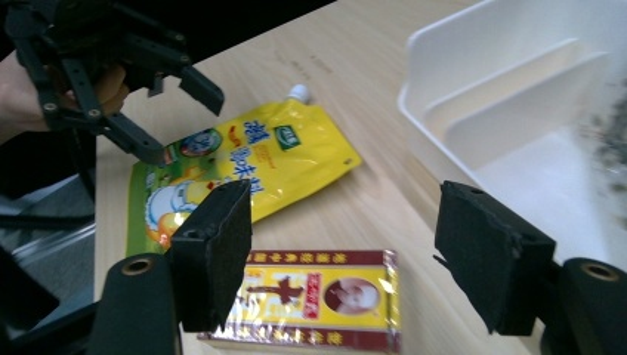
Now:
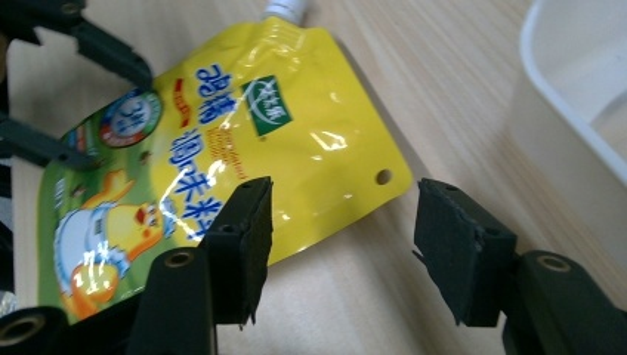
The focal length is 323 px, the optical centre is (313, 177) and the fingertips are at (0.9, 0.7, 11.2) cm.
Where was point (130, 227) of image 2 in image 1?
[203, 191]
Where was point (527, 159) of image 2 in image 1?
[417, 161]
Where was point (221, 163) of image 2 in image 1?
[261, 160]
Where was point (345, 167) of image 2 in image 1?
[329, 161]
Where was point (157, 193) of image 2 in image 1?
[222, 174]
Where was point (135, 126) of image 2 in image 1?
[204, 147]
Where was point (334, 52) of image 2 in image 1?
[324, 116]
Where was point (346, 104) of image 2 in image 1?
[330, 137]
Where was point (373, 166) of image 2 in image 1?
[342, 158]
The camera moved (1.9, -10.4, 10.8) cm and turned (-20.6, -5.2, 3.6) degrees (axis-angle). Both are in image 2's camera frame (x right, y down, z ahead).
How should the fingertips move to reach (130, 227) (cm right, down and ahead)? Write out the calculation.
In image 1: (203, 191)
Lens distortion: small
With the camera's turn undone = (203, 191) rotated by (20.6, 5.2, -3.6) degrees = (228, 79)
Shift in y = 79 - 227 = -148 px
Pixels from centre = 79 - 177 = -98 px
Depth = (focal length * move down - pixels from centre * move ahead) / shift = (323 * (-10.4) - (-98) * 10.8) / (-148) = (-3359.2 - (-1058.4)) / (-148) = -2300.8 / (-148) = 15.5 cm
Right of the camera = (x - centre x) * depth / focal length = (130 - 313) * 15.5 / 323 = -8.8 cm
Down from the camera = (y - centre y) * depth / focal length = (227 - 177) * 15.5 / 323 = 2.4 cm
From the fingertips = (right, down, depth) - fingertips = (-8.8, 2.4, 15.5) - (0.9, 0.7, 11.2) = (-9.7, 1.7, 4.3) cm
If I closed now, would that point be between the fingertips? no
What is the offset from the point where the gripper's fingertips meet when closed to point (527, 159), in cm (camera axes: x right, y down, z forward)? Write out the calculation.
In image 1: (417, 161)
Lens distortion: small
With the camera's turn undone = (417, 161) rotated by (20.6, 5.2, -3.6) degrees = (457, 25)
Shift in y = 25 - 159 = -134 px
Pixels from centre = 25 - 177 = -152 px
Depth = (focal length * move down - pixels from centre * move ahead) / shift = (323 * (-10.4) - (-152) * 10.8) / (-134) = (-3359.2 - (-1641.6)) / (-134) = -1717.6 / (-134) = 12.8 cm
Right of the camera = (x - centre x) * depth / focal length = (527 - 313) * 12.8 / 323 = 8.5 cm
Down from the camera = (y - centre y) * depth / focal length = (159 - 177) * 12.8 / 323 = -0.7 cm
From the fingertips = (right, down, depth) - fingertips = (8.5, -0.7, 12.8) - (0.9, 0.7, 11.2) = (7.6, -1.4, 1.6) cm
If I closed now, would that point be between the fingertips? no
